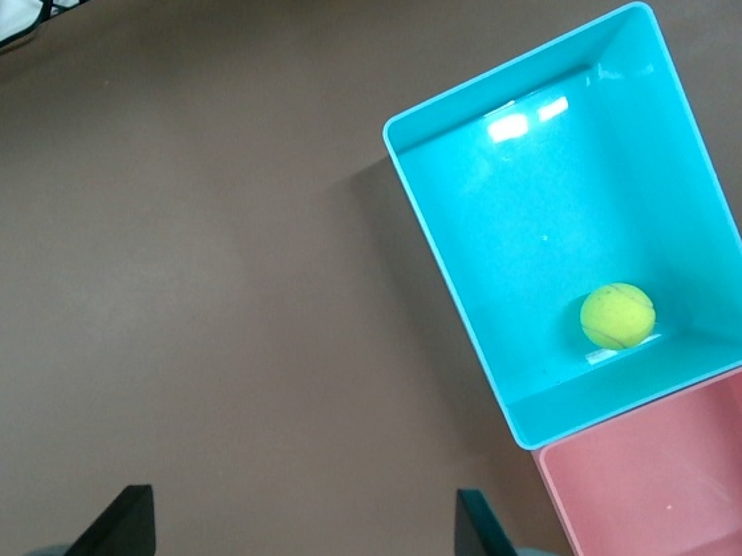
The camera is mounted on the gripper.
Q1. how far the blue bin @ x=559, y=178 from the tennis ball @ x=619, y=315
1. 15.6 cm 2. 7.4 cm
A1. 1.

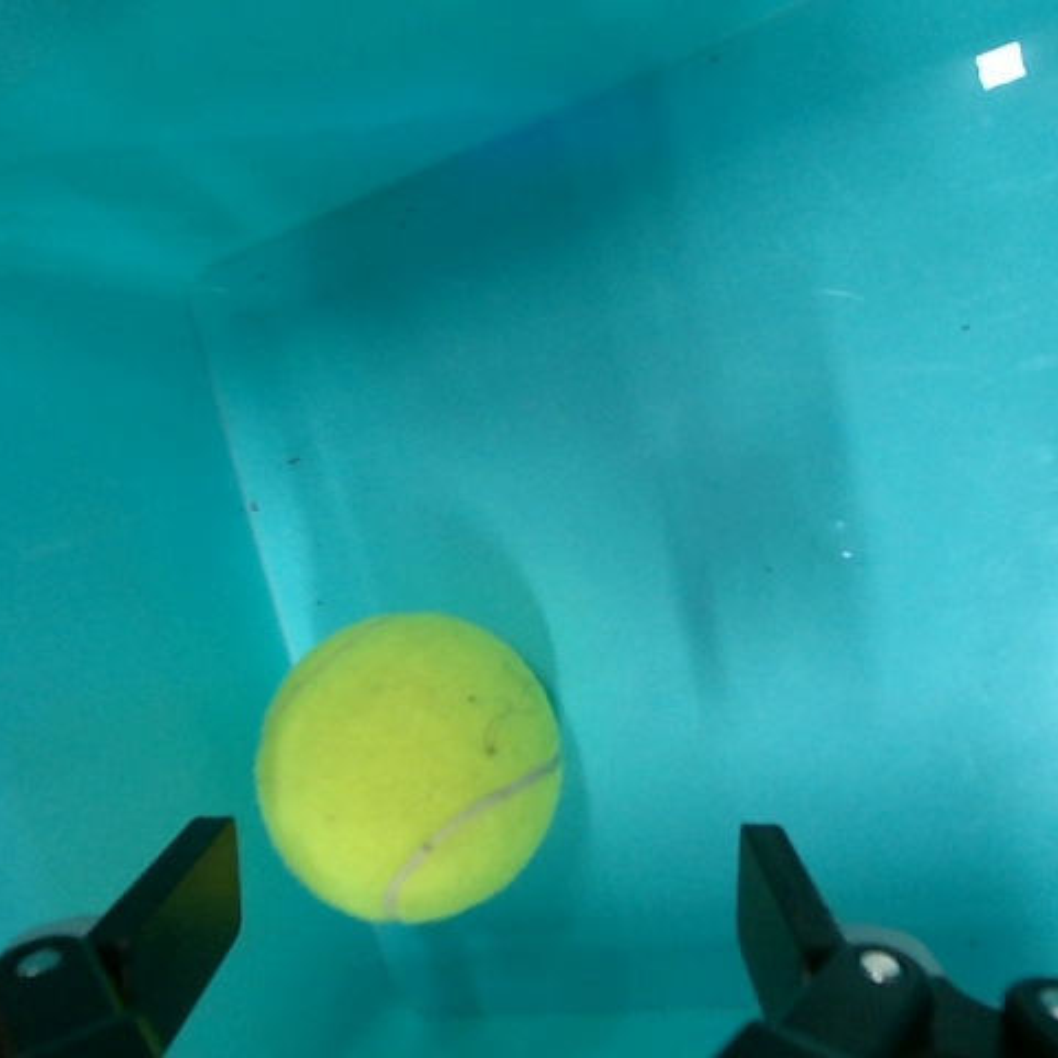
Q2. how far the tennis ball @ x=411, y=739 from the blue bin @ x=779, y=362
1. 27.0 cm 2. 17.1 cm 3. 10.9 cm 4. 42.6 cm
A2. 3.

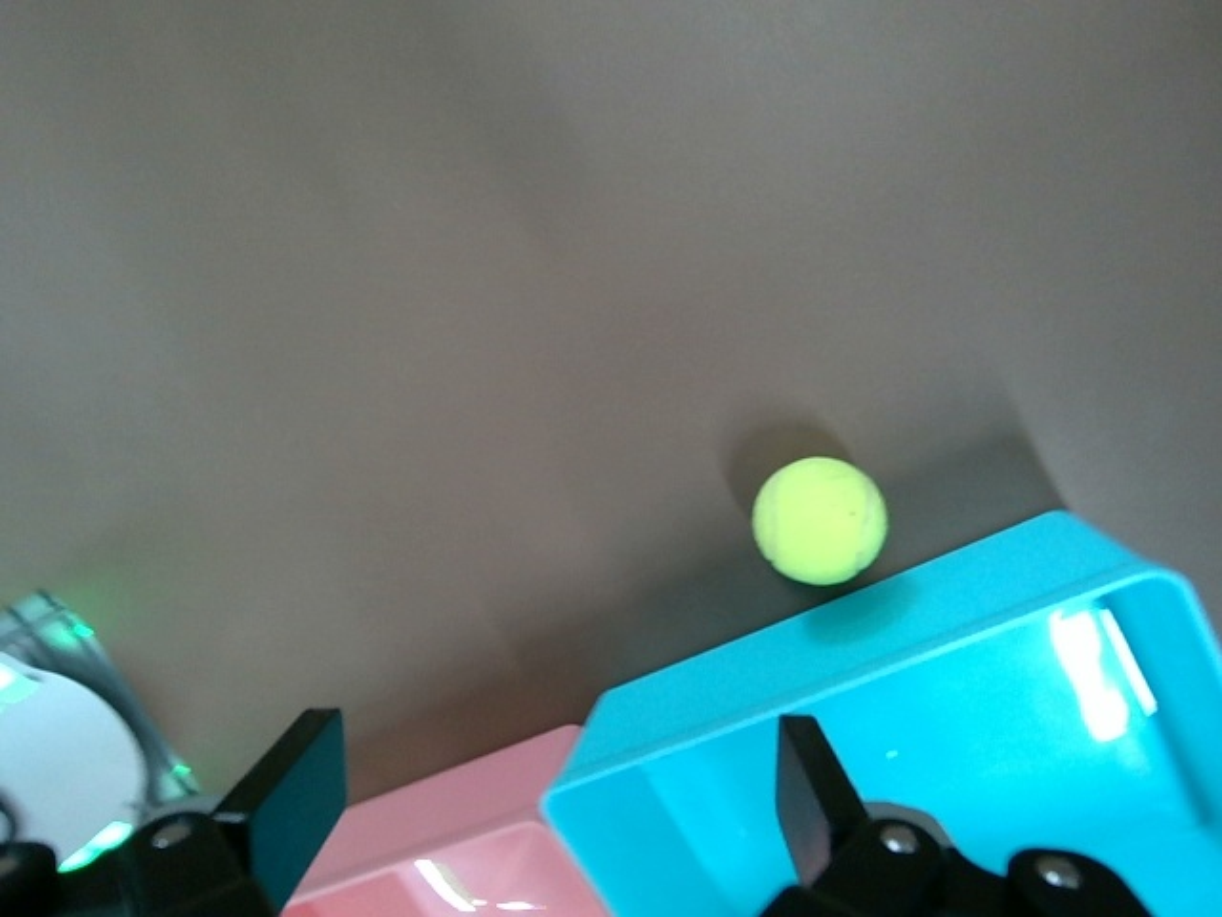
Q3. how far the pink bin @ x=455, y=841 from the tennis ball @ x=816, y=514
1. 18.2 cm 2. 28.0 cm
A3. 2.

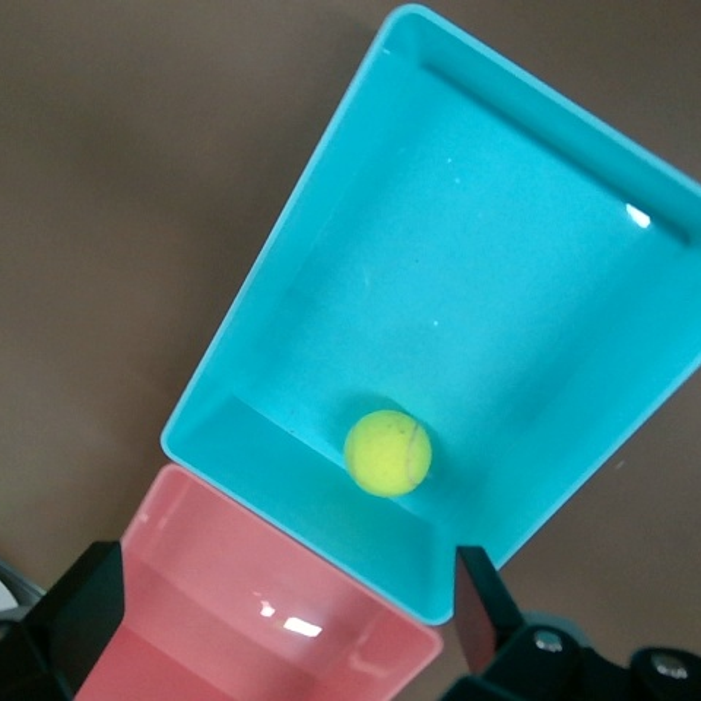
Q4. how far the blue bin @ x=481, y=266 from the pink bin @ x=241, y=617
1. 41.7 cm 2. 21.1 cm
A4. 1.

